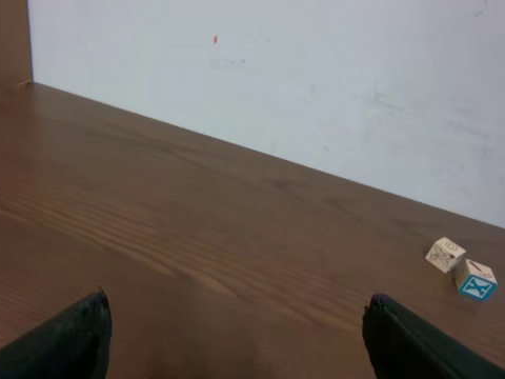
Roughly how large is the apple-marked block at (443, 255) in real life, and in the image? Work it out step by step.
True span ≈ 3.6 cm
Edges: (436, 266), (453, 242)
Apparent span = √((453 - 436)² + (266 - 242)²) = 29 px
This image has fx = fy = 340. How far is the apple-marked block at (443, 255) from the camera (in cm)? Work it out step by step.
Depth = focal length · true span / apparent span = 340 · 3.6 / 29 = 42.2 cm
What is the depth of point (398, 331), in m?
0.08
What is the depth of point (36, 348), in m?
0.06
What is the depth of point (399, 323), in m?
0.08
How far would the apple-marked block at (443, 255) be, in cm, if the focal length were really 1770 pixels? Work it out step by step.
Depth = focal length · true span / apparent span = 1770 · 3.6 / 29 = 219.7 cm
